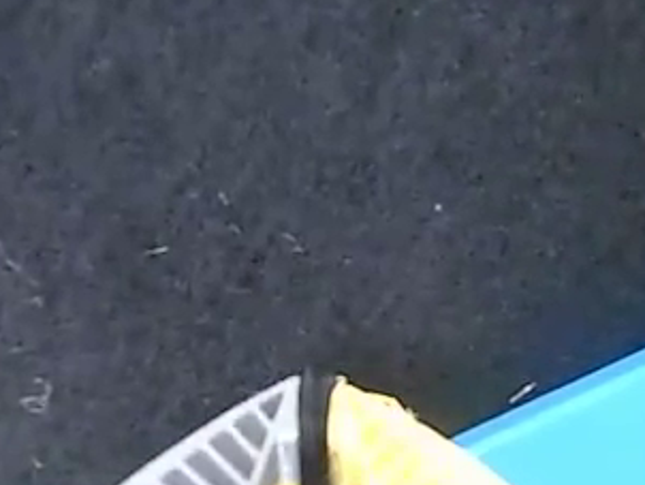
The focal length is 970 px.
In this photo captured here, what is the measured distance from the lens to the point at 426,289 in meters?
0.13

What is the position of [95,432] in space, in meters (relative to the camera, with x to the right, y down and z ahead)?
(-0.030, 0.025, 0.129)

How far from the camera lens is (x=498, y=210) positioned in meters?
0.13

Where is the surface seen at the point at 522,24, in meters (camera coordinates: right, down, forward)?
(0.027, -0.029, 0.129)

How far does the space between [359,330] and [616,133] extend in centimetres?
4.4

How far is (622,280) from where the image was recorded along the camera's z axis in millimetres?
133

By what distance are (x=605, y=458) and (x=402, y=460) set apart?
0.03 m

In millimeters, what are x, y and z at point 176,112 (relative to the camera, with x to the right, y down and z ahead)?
(-19, -17, 127)

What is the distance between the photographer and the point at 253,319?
12.9 centimetres

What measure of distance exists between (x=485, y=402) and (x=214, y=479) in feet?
0.14

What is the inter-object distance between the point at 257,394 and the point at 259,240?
0.81 inches

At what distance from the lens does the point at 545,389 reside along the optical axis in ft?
0.44

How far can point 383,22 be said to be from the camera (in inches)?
5.04

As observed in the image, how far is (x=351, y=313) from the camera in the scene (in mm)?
130

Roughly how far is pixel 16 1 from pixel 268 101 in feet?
0.11

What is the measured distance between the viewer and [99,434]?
129mm

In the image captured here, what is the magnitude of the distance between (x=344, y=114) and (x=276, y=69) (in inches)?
0.42

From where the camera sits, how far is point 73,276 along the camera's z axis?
5.01 inches
